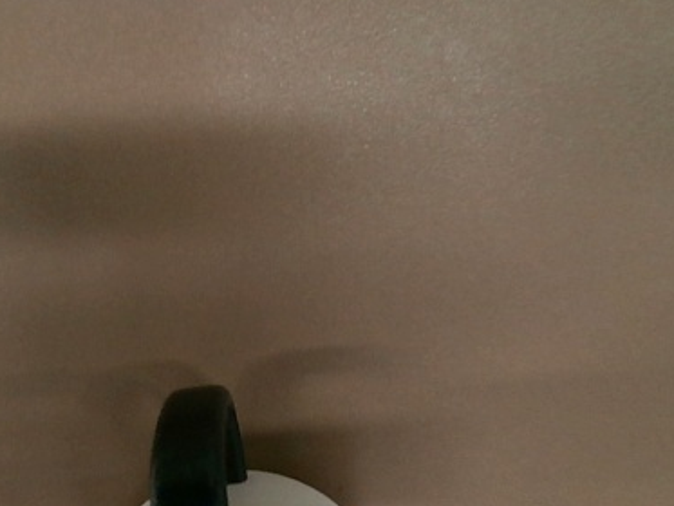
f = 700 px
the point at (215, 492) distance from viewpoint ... 13.6 centimetres
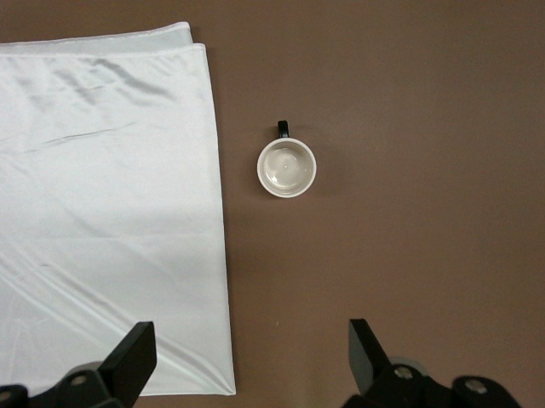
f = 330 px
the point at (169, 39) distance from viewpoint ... 58.0 centimetres
